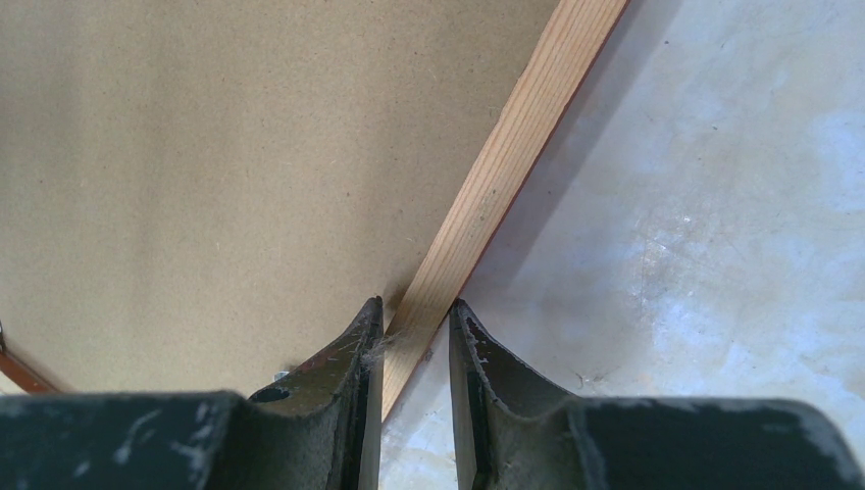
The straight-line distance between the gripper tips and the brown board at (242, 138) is 8.7 cm.
